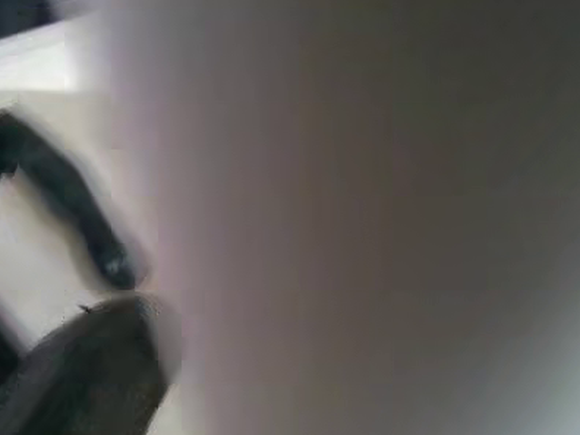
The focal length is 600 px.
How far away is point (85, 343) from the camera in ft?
0.231

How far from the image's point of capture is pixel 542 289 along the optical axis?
0.157ft

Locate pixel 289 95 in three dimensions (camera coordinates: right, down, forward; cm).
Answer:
(0.0, -1.3, 6.3)

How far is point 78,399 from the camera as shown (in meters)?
0.065

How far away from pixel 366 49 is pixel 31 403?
1.92 inches

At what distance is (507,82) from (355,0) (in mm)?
13

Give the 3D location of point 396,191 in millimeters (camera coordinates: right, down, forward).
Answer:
(9, -2, 50)

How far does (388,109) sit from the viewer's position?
1.59 inches

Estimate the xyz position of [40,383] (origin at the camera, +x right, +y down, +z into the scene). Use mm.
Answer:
(-27, 18, 63)

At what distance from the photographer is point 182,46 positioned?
0.069 metres

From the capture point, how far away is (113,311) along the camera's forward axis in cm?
8.3

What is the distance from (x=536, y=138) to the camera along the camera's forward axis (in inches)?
1.73

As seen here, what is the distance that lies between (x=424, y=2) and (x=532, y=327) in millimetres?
30

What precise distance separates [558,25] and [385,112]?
0.043ft

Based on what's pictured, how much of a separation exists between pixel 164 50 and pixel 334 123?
0.073ft

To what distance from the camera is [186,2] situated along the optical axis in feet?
0.212

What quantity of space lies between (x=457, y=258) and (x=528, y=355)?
0.012 m

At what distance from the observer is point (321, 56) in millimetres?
41
